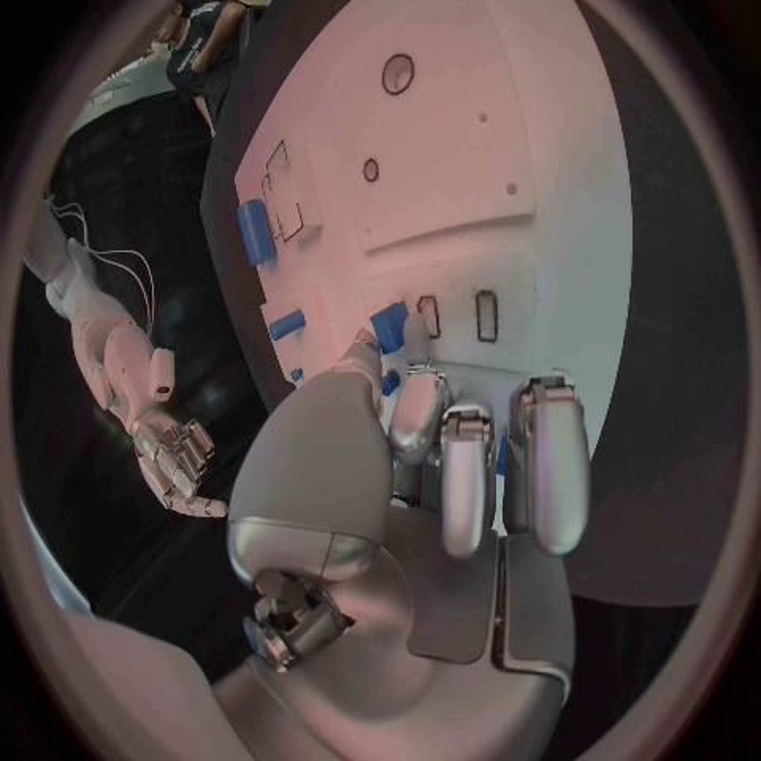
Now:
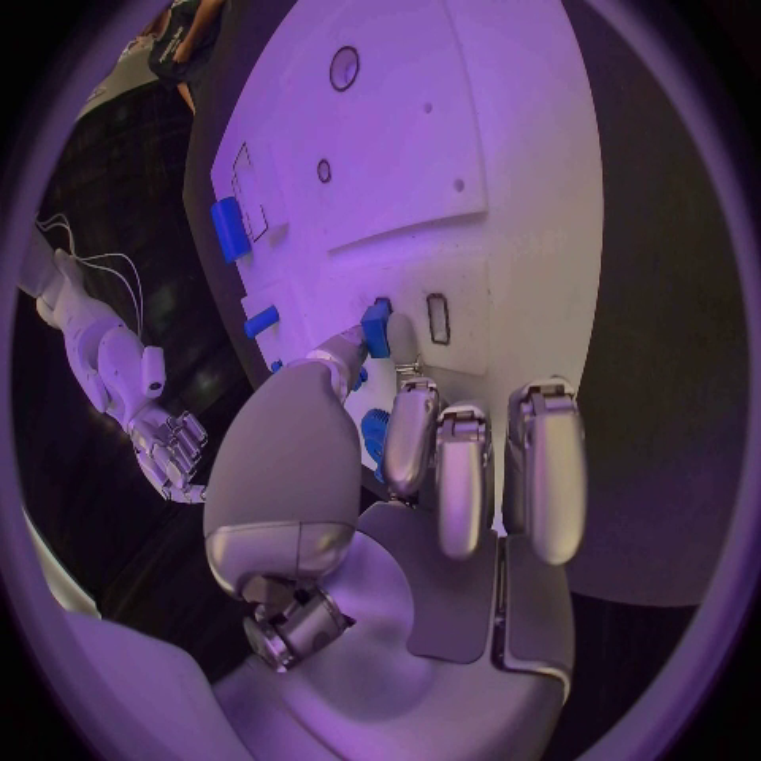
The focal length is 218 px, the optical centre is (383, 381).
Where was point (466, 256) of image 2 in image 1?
[516, 254]
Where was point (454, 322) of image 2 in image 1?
[503, 319]
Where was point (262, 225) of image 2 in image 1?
[296, 224]
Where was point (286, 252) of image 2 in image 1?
[317, 255]
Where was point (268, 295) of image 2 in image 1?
[293, 300]
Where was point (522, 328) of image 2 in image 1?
[565, 325]
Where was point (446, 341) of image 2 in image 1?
[493, 339]
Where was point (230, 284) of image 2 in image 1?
[249, 292]
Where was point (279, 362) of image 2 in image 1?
[300, 370]
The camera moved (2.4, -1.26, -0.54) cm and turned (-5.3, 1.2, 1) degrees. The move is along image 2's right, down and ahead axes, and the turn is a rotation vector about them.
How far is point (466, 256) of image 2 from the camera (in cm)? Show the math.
Same point in image 1: (516, 254)
Lens distortion: too large to triangulate
Depth: about 8.9 cm
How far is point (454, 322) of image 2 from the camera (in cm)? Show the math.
Same point in image 1: (503, 319)
Lens distortion: too large to triangulate
Depth: about 10.8 cm
